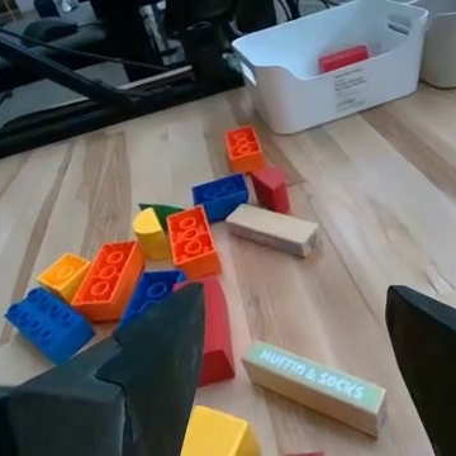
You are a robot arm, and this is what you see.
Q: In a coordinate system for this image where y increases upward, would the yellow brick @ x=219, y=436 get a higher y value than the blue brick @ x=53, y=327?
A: No
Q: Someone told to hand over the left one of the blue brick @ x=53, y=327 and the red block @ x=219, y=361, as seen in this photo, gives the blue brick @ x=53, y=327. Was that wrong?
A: No
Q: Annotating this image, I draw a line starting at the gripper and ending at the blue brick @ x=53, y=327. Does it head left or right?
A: Left
